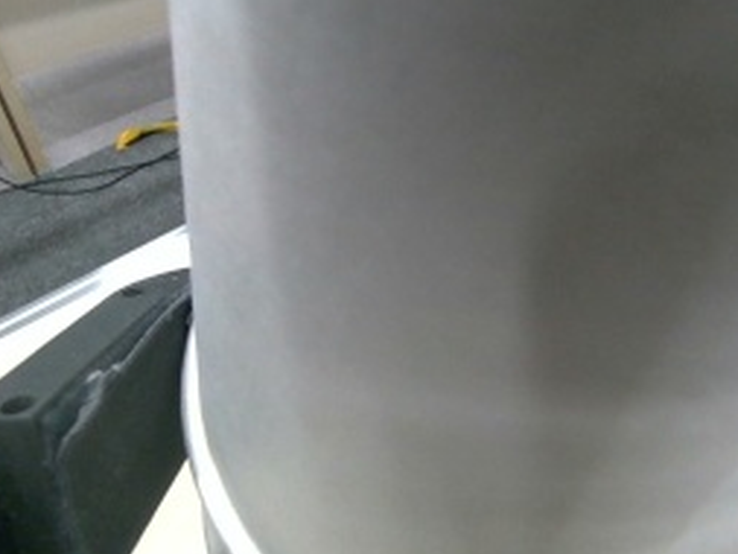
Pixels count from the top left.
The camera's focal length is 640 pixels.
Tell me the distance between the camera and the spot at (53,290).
1.30 m
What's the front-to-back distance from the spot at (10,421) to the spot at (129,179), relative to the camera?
1.46 m
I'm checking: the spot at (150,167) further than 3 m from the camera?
Nope
